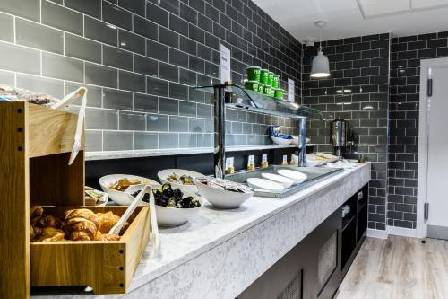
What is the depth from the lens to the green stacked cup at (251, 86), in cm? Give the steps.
Edges: (244, 84), (258, 86)
True size across the view ≈ 10.1 cm
Size in the image = √((258 - 244)² + (86 - 84)²) = 14 px
Focal length ≈ 350 px
Distance = focal length × true size / size in the image = 350 × 10.1 / 14 = 252.5 cm
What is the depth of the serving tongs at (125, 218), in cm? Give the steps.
Edges: (149, 184), (112, 233)
True size across the view ≈ 14.7 cm
Size in the image = √((149 - 112)² + (233 - 184)²) = 61 px
Distance = focal length × true size / size in the image = 350 × 14.7 / 61 = 84.3 cm
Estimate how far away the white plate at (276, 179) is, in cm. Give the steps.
Edges: (262, 173), (292, 185)
True size across the view ≈ 20.5 cm
Size in the image = √((292 - 262)² + (185 - 173)²) = 32 px
Distance = focal length × true size / size in the image = 350 × 20.5 / 32 = 224.2 cm
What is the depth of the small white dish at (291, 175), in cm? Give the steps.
Edges: (278, 169), (304, 180)
True size across the view ≈ 19.9 cm
Size in the image = √((304 - 278)² + (180 - 169)²) = 28 px
Distance = focal length × true size / size in the image = 350 × 19.9 / 28 = 248.7 cm
